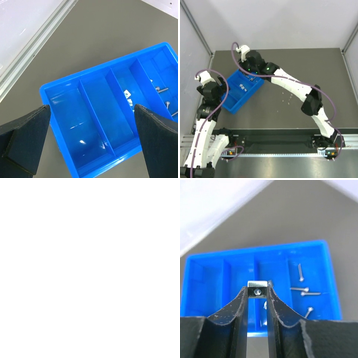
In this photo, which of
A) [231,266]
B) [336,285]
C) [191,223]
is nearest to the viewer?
[336,285]

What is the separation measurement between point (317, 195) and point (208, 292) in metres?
0.458

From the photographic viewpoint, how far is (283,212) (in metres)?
0.471

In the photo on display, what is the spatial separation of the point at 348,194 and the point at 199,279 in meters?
0.520

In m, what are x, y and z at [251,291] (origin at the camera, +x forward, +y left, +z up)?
(0.139, 0.017, -0.022)

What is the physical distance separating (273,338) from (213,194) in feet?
1.766

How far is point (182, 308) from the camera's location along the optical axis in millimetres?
325

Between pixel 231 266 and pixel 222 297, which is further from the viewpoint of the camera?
pixel 231 266

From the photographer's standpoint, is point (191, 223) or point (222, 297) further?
point (191, 223)

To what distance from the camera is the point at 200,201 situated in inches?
18.21

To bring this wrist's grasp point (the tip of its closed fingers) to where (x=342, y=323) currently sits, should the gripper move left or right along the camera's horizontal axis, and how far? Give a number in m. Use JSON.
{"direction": "right", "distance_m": 0.028}

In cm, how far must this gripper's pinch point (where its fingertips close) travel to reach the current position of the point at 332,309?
21.5

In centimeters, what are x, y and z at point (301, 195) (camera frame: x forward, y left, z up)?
(48.4, -10.7, 24.2)

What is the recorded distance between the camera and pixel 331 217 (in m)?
0.446

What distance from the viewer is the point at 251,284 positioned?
0.465 ft

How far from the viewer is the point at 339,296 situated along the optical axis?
0.375 metres

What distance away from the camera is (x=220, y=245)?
0.458m

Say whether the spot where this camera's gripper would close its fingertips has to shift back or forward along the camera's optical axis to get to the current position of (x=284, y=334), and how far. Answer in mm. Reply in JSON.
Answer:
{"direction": "back", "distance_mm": 102}

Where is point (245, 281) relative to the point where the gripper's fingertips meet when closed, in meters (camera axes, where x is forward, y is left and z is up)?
(0.259, 0.055, -0.014)

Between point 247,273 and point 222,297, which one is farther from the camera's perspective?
point 247,273

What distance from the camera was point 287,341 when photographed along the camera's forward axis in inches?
1.78

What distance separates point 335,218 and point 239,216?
0.305 meters

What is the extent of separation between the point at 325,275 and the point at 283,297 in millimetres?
118

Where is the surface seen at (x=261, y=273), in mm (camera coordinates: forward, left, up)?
(410, 21, -11)

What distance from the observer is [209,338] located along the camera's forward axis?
33 mm

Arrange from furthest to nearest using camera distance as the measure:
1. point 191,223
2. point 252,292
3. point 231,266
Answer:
1. point 191,223
2. point 231,266
3. point 252,292

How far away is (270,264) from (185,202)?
12.76 inches
